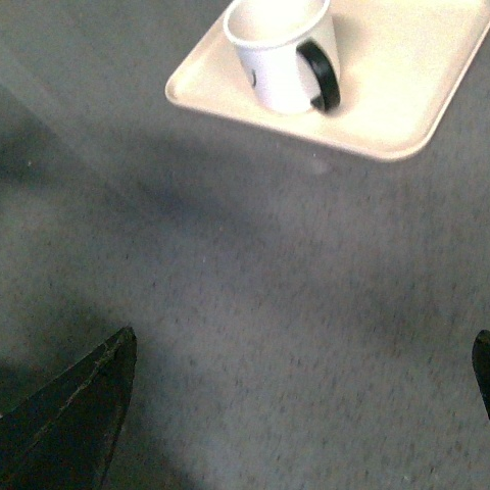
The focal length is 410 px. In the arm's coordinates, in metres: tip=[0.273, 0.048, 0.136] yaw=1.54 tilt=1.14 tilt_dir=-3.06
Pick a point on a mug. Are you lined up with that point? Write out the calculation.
Mug: at (302, 45)
Where the gripper would land if it went straight down: (352, 455)
Offset right in the picture ≈ -0.005 m
Offset up in the picture ≈ 0.281 m
Picture right, in the arm's axes = (cos(yaw), sin(yaw)) = (cos(1.54), sin(1.54)) = (0.031, 1.000)
Picture up, in the arm's axes = (-sin(yaw), cos(yaw)) = (-1.000, 0.031)
Move = offset right × picture right + offset up × picture up = -0.005 × (0.031, 1.000) + 0.281 × (-1.000, 0.031) = (-0.281, 0.004) m
New position = tip + move = (0.273, 0.048) + (-0.281, 0.004) = (-0.008, 0.052) m
Distance to move = √((-0.281)² + 0.004²) = 0.281 m
Lined up (within 0.02 m)? 0.281 ≥ 0.02, so no
